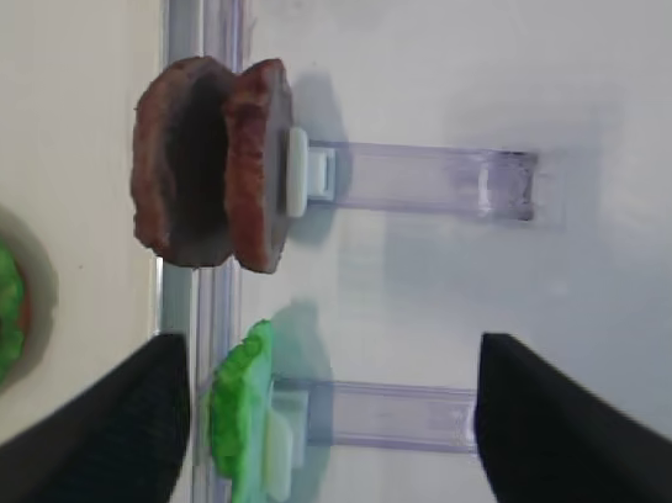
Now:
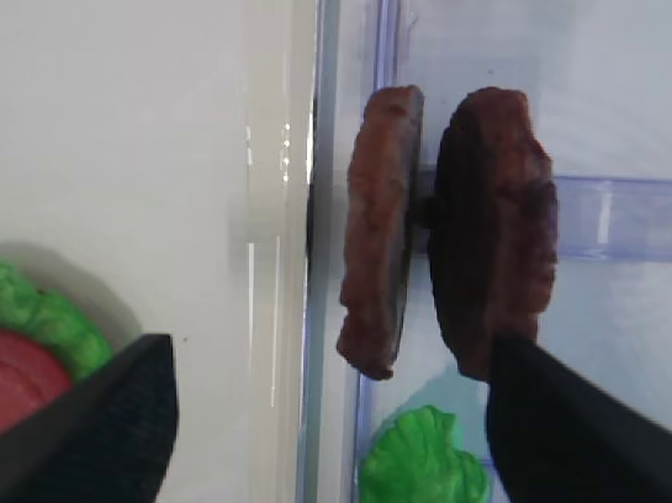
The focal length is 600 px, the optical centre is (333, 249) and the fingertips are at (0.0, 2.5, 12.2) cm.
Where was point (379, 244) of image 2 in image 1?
[145, 149]
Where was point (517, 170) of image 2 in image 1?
[239, 98]
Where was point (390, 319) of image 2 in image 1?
[161, 205]
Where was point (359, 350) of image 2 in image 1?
[145, 231]
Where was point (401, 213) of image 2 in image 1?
[161, 128]
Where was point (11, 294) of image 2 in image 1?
out of view
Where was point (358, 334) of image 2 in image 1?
[142, 217]
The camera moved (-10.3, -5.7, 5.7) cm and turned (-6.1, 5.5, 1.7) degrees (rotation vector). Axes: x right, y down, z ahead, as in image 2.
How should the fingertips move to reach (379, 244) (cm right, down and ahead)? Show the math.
Same point in image 1: (145, 149)
Lens distortion: small
With the camera's turn undone = (145, 149) rotated by (6.1, -5.5, -1.7) degrees = (70, 84)
Disparity in x = 70 − 379 = -309 px
Pixels from centre = 70 − 333 = -263 px
Depth = (focal length × move right − pixels from centre × move ahead) ÷ disparity = (600 × (-10.3) − (-263) × 5.7) ÷ (-309) = (-6180 − (-1499.1)) ÷ (-309) = -4680.9 ÷ (-309) = 15.1 cm
Right of the camera = (x − centre x) × depth ÷ focal length = (379 − 333) × 15.1 ÷ 600 = 1.2 cm
Down from the camera = (y − centre y) × depth ÷ focal length = (244 − 249) × 15.1 ÷ 600 = -0.1 cm
From the fingertips = (right, down, depth) − fingertips = (1.2, -0.1, 15.1) − (0.0, 2.5, 12.2) = (1.2, -2.6, 2.9) cm
Is that point where the fingertips would close? no
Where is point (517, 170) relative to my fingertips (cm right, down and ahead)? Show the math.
Same point in image 1: (239, 98)
Lens distortion: small
With the camera's turn undone = (239, 98) rotated by (6.1, -5.5, -1.7) degrees = (169, 28)
Disparity in x = 169 − 517 = -348 px
Pixels from centre = 169 − 333 = -164 px
Depth = (focal length × move right − pixels from centre × move ahead) ÷ disparity = (600 × (-10.3) − (-164) × 5.7) ÷ (-348) = (-6180 − (-934.8)) ÷ (-348) = -5245.2 ÷ (-348) = 15.1 cm
Right of the camera = (x − centre x) × depth ÷ focal length = (517 − 333) × 15.1 ÷ 600 = 4.6 cm
Down from the camera = (y − centre y) × depth ÷ focal length = (170 − 249) × 15.1 ÷ 600 = -2.0 cm
From the fingertips = (right, down, depth) − fingertips = (4.6, -2.0, 15.1) − (0.0, 2.5, 12.2) = (4.6, -4.5, 2.9) cm
Is that point where the fingertips would close? no
